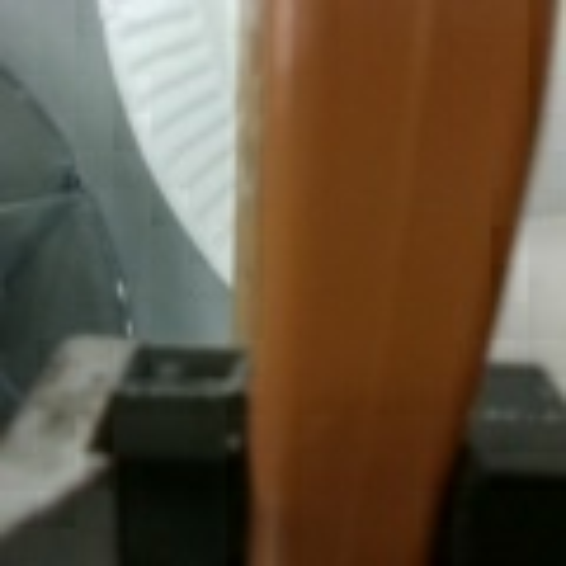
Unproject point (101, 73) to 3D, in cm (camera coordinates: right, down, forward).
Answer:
(-6.7, -7.6, 23.6)

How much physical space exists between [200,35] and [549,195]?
10.2 cm

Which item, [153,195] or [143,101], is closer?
[143,101]

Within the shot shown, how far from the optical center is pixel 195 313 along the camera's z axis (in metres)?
0.23

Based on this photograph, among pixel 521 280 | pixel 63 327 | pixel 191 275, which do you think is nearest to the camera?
pixel 521 280

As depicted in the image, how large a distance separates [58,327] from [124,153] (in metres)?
0.07

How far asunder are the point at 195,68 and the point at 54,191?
0.08 meters

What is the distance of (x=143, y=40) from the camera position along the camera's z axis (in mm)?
198

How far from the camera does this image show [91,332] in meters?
0.26

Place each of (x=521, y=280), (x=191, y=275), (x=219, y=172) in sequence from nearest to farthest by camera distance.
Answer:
(x=521, y=280) < (x=219, y=172) < (x=191, y=275)

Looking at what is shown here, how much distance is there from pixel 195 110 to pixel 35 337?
0.13 metres

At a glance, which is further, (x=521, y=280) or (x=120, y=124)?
(x=120, y=124)

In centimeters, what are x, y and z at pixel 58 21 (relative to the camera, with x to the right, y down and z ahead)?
(-8.2, -9.5, 24.2)

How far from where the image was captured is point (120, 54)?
0.659 feet

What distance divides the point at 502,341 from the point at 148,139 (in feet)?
0.37

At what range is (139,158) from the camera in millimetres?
234

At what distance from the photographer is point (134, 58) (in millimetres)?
200

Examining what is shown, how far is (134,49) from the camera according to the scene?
0.653 feet

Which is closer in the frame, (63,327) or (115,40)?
(115,40)

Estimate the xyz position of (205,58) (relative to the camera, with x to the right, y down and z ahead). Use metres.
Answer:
(-0.027, -0.067, 0.195)

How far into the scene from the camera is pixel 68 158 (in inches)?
9.89

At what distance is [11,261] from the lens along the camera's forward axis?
276 millimetres
